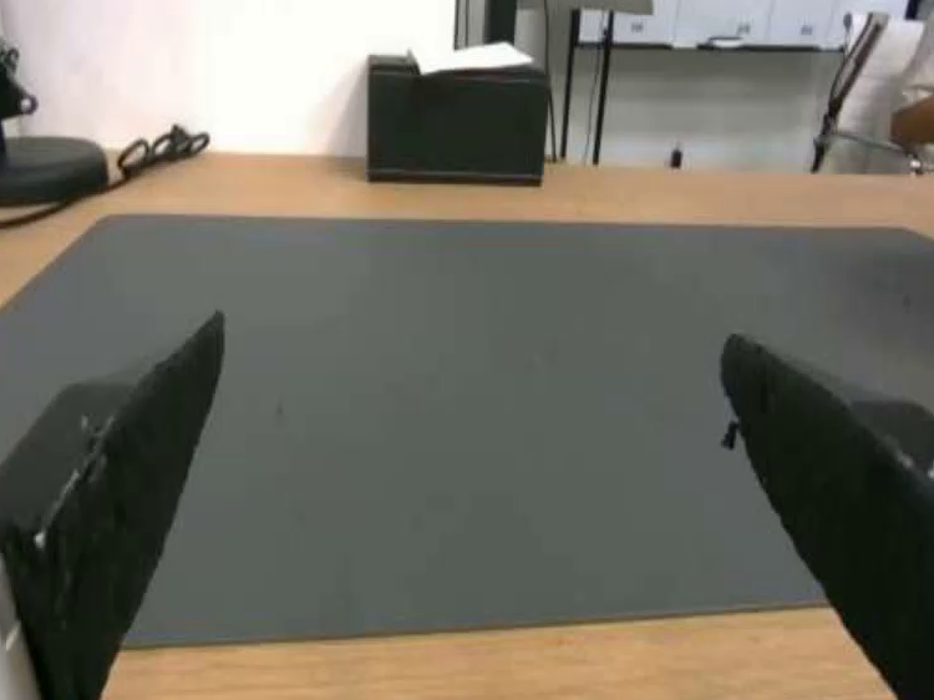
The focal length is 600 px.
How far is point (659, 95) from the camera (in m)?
2.822
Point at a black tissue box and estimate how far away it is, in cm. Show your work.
Position in the image: (468, 127)
Edge pixels: (368, 118), (546, 122)
Span in pixels = sqrt((546 - 368)**2 + (122 - 118)**2) = 178 px
Real span ~ 19.5 cm
Distance from the camera = focal length * real span / span in pixels = 600 * 19.5 / 178 = 65.7 cm
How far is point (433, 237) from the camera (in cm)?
51.3
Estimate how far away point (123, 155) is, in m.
0.609
